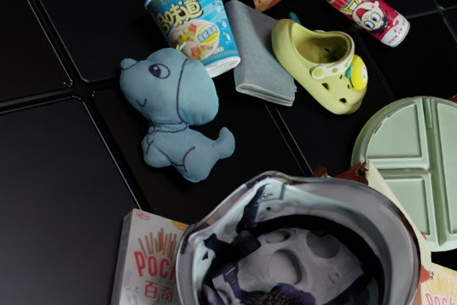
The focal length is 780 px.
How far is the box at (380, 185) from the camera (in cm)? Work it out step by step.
Opposite edges: (349, 168), (433, 275)
True size across the view ≈ 17.5 cm
Size in the image = √((433 − 349)² + (275 − 168)²) = 136 px
Distance = focal length × true size ÷ size in the image = 780 × 17.5 ÷ 136 = 100.4 cm
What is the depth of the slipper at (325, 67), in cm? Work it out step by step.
Opposite edges: (277, 21), (361, 103)
True size across the view ≈ 16.4 cm
Size in the image = √((361 − 277)² + (103 − 21)²) = 117 px
Distance = focal length × true size ÷ size in the image = 780 × 16.4 ÷ 117 = 109.3 cm
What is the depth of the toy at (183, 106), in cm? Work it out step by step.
Opposite edges: (157, 50), (199, 182)
True size across the view ≈ 16.3 cm
Size in the image = √((199 − 157)² + (182 − 50)²) = 139 px
Distance = focal length × true size ÷ size in the image = 780 × 16.3 ÷ 139 = 91.5 cm
